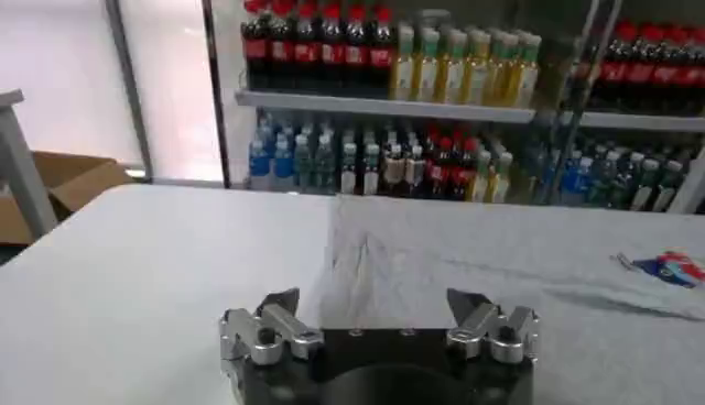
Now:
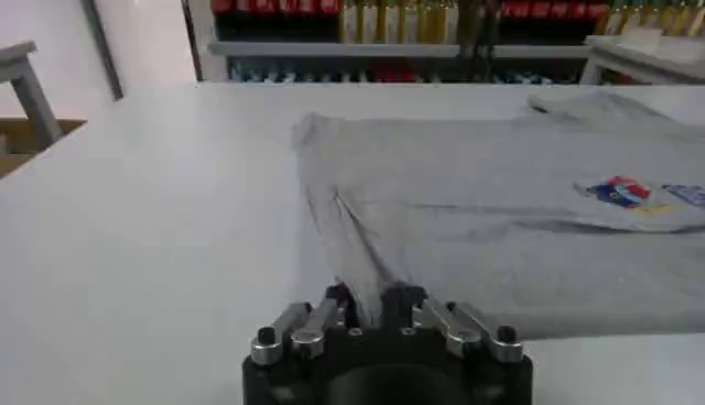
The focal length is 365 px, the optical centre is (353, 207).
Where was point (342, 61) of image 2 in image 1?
[390, 117]
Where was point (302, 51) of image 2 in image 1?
[344, 107]
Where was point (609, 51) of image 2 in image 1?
out of view
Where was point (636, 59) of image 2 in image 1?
out of view
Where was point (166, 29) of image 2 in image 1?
[198, 68]
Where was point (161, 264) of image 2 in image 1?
out of view
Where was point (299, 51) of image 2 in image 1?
[340, 107]
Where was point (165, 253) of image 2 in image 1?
out of view
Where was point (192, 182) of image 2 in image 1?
out of view
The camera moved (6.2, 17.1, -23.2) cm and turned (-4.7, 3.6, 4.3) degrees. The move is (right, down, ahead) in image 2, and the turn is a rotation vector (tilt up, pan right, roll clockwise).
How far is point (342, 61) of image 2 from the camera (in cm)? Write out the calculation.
Match in image 1: (390, 117)
Lens distortion: small
Corrected for the turn = (390, 117) rotated by (4.7, -3.6, -4.3) degrees = (359, 83)
Shift in y = 83 - 61 = 22 px
Pixels from centre = 83 - 207 = -124 px
Depth = (focal length * move down - pixels from centre * move ahead) / shift = (365 * 17.1 - (-124) * (-23.2)) / 22 = (6241.5 - 2876.8) / 22 = 3364.7 / 22 = 152.9 cm
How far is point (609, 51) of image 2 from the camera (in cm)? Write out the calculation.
Match in image 1: out of view, so can't triangulate
Depth by eye ~ 111.1 cm
